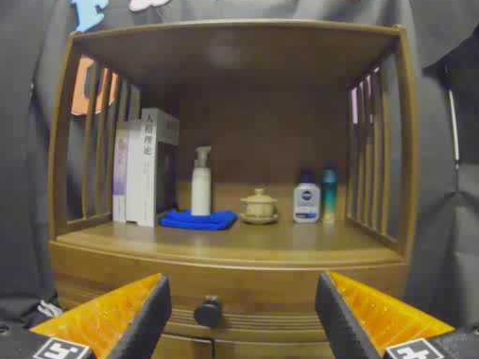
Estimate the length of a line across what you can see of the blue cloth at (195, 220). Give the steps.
True span ≈ 15.4 cm
Opposite edges: (160, 221), (235, 219)
Span in pixels = √((235 - 160)² + (221 - 219)²) = 75 px
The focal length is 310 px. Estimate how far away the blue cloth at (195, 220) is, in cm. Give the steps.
Depth = focal length · true span / span in pixels = 310 · 15.4 / 75 = 63.7 cm
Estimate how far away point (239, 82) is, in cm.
68.8
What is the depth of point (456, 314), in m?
0.662
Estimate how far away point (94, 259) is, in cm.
38.6
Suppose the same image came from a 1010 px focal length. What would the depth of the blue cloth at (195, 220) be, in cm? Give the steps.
Depth = focal length · true span / span in pixels = 1010 · 15.4 / 75 = 207.4 cm
